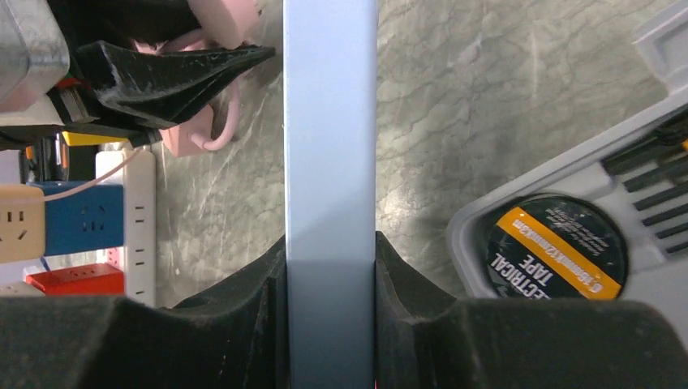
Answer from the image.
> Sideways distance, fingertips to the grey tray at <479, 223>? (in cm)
right: 5.6 centimetres
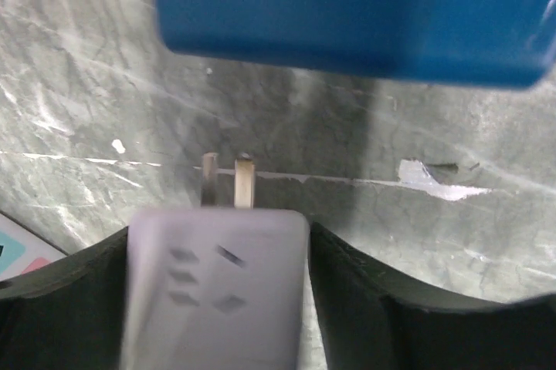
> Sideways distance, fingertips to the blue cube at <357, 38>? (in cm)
right: 2.3 centimetres
